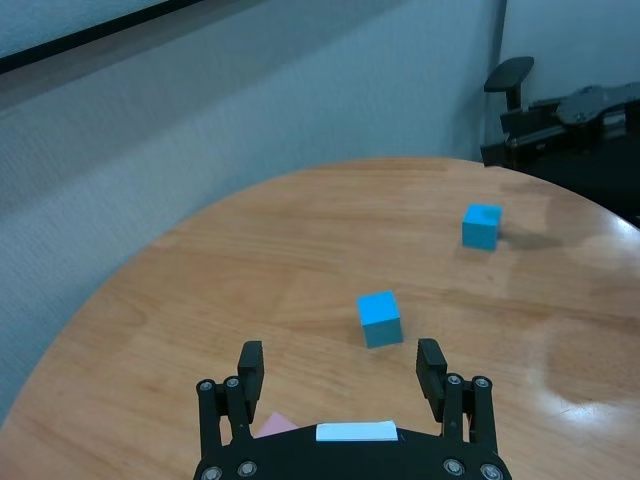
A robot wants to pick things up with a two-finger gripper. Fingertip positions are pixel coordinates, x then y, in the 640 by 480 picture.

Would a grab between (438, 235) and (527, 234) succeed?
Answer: Yes

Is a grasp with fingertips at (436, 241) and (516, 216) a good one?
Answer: Yes

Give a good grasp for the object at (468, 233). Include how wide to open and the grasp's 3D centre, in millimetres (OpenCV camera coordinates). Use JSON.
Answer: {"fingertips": [[454, 230], [511, 237]], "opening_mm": 52, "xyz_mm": [161, -10, 378]}

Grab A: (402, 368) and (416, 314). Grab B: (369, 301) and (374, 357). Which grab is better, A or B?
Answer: B

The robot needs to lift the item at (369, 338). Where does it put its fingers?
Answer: [[350, 331], [413, 320]]

